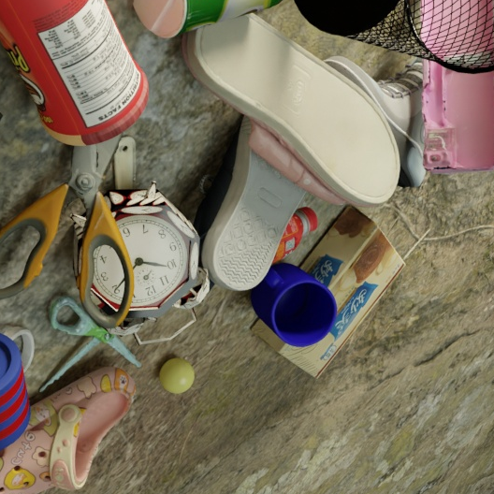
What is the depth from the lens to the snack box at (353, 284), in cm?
114.5
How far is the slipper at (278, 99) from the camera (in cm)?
80.6
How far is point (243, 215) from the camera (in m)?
0.818
